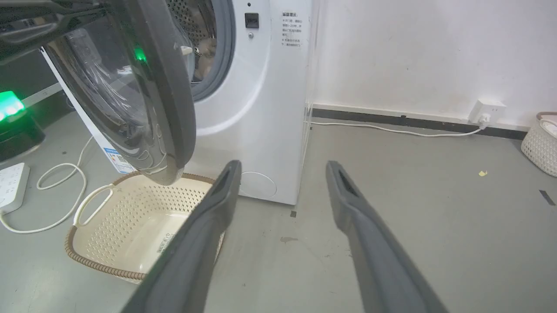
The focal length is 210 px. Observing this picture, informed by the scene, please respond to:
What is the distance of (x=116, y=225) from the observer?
20.53 inches

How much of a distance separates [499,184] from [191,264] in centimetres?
100.3

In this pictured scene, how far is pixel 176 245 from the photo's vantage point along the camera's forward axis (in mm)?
66

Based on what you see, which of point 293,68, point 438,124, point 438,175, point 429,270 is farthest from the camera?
point 438,124

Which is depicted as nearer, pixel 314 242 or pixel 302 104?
pixel 302 104

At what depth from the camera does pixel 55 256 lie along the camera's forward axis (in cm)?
52.6

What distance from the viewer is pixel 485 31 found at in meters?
0.668

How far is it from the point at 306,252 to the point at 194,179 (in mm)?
337

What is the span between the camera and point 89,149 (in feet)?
2.824

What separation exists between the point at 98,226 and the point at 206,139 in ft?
1.037

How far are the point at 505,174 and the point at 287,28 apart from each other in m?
0.928

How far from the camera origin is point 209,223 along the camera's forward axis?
75mm

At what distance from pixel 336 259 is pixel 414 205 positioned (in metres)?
0.310

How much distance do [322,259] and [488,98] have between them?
91.2 cm

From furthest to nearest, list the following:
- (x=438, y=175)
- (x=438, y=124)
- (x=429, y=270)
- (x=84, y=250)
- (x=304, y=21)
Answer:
(x=438, y=124)
(x=438, y=175)
(x=429, y=270)
(x=84, y=250)
(x=304, y=21)

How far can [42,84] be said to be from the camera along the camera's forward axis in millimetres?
919

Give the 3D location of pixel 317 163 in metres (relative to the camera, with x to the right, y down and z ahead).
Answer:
(0.148, 0.032, 0.780)

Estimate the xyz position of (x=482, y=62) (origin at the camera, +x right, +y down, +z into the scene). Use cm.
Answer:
(74.3, -33.3, 72.8)

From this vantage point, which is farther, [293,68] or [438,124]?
[438,124]

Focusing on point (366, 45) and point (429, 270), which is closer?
point (429, 270)

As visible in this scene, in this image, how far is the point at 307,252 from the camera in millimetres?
537

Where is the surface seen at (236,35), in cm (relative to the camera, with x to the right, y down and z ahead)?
(-7.0, -20.5, 36.1)

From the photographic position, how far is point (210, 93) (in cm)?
44.8
